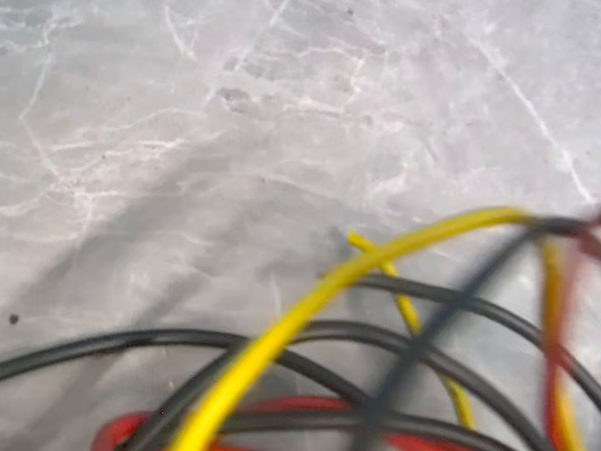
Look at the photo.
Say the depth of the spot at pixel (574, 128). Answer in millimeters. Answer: 191 millimeters
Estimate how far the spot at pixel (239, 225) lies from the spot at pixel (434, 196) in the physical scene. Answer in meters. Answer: 0.053 meters
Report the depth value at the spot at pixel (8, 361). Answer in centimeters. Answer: 10.1 centimeters
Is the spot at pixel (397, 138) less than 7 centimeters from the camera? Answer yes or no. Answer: No
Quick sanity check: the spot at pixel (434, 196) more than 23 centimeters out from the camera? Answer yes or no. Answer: No
